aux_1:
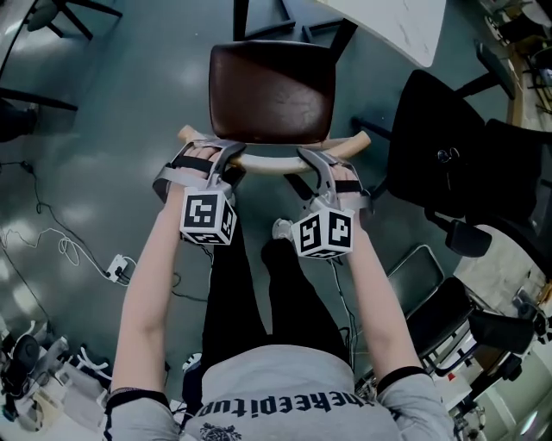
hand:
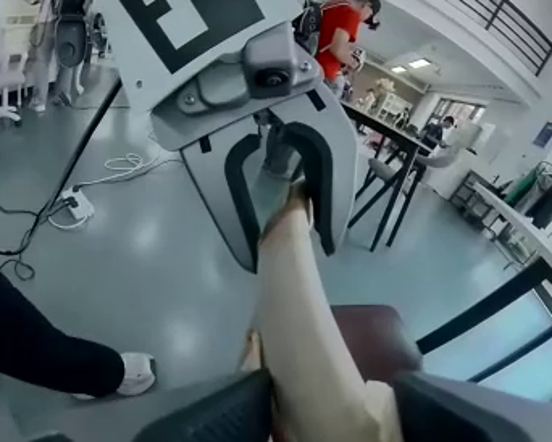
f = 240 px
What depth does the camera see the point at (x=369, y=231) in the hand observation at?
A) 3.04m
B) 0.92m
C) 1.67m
C) 1.67m
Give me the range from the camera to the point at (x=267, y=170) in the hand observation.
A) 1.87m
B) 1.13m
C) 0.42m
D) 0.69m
A) 1.87m
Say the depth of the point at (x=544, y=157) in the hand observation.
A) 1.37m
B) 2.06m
B) 2.06m
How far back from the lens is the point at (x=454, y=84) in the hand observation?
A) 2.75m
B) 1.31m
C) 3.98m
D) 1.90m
C) 3.98m
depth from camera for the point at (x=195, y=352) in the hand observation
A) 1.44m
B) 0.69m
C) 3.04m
B) 0.69m
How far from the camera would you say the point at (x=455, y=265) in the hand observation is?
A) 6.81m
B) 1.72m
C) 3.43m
B) 1.72m
